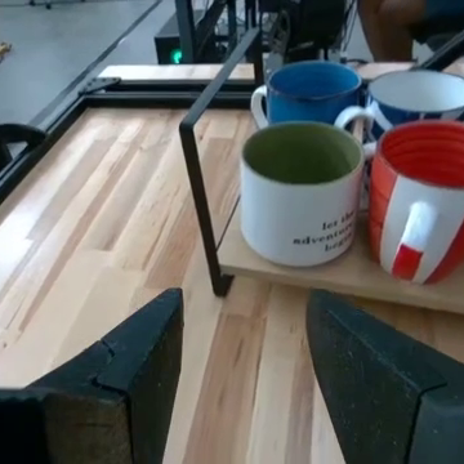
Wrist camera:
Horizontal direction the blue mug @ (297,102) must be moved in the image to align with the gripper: left.
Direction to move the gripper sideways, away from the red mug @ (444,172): left.
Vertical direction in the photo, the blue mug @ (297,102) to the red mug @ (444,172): down.
